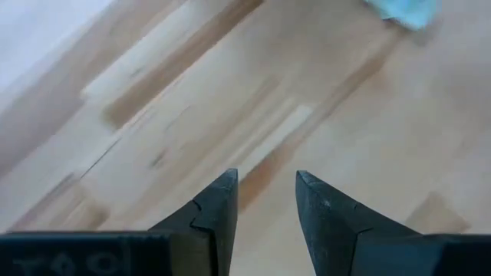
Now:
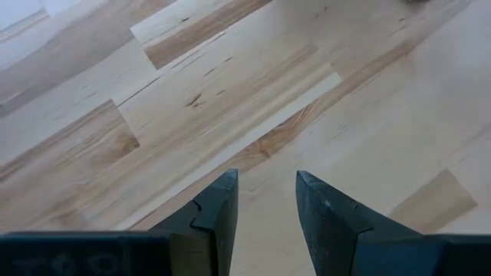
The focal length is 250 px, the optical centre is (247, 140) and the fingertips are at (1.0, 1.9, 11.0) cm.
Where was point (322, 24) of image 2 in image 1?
[282, 51]
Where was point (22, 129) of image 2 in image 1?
out of view
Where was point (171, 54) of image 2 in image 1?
[128, 111]
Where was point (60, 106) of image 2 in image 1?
[19, 190]
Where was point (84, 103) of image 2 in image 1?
[42, 184]
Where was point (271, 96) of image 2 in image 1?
[242, 138]
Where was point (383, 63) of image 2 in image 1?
[351, 86]
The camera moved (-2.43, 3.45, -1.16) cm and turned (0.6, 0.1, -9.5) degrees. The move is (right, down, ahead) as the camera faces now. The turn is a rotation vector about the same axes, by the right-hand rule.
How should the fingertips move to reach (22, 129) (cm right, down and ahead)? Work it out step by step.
Match in image 1: out of view, so can't triangulate
Depth ≈ 18.2 cm
Right of the camera ≈ -16.6 cm
Down from the camera ≈ -0.8 cm
From the fingertips = (right, down, depth) − fingertips = (-16.6, -0.8, 18.2) − (1.0, 1.9, 11.0) = (-17.6, -2.7, 7.2) cm
Between the fingers? no
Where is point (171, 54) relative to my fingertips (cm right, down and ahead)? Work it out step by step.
Match in image 1: (128, 111)
Lens distortion: small
With the camera's turn undone = (128, 111) rotated by (-0.6, -0.1, 9.5) degrees = (134, 94)
Disparity in y = 94 − 54 = 40 px
Pixels from centre = 94 − 140 = -46 px
Depth = (focal length × move down − pixels from centre × move ahead) ÷ disparity = (250 × 3.45 − (-46) × (-1.16)) ÷ 40 = (862.5 − 53.36) ÷ 40 = 809.14 ÷ 40 = 20.2 cm
Right of the camera ≈ -6.2 cm
Down from the camera ≈ -7.1 cm
From the fingertips = (right, down, depth) − fingertips = (-6.2, -7.1, 20.2) − (1.0, 1.9, 11.0) = (-7.2, -9.0, 9.2) cm
Between the fingers? no
